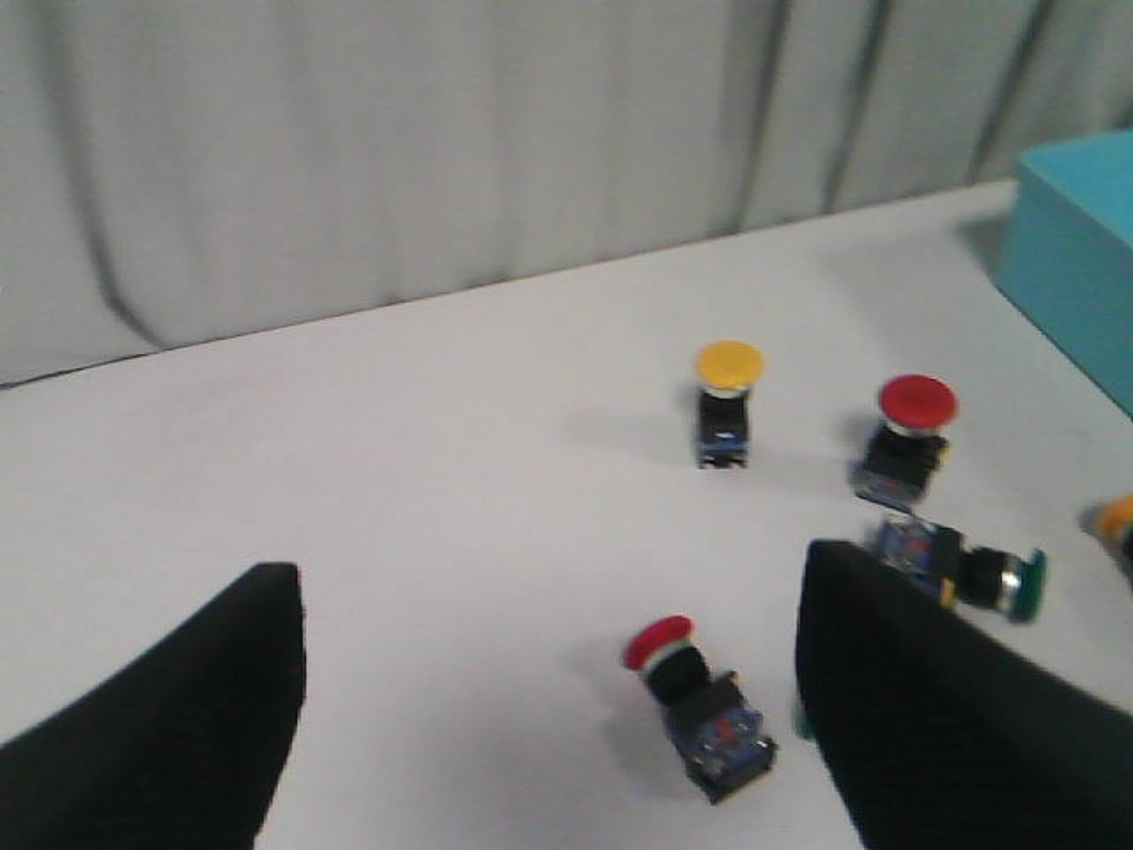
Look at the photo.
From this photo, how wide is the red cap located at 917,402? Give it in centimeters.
3.8 centimeters
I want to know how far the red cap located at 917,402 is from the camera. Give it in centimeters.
45.2 centimeters
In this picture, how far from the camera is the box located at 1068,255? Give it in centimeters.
53.7 centimeters
